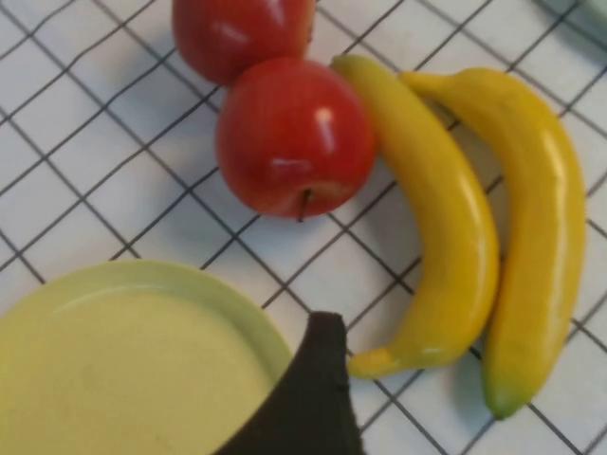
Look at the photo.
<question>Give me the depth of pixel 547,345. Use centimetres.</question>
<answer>Around 26.0 cm.</answer>
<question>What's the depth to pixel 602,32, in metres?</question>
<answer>Looks like 0.332 m.</answer>
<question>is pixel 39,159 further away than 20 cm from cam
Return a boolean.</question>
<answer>true</answer>
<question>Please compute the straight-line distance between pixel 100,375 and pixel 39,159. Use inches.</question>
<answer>Looks like 5.6 in.</answer>
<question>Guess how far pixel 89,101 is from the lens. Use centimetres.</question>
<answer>Around 36.6 cm.</answer>
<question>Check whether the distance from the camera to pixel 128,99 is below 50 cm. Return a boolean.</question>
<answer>true</answer>
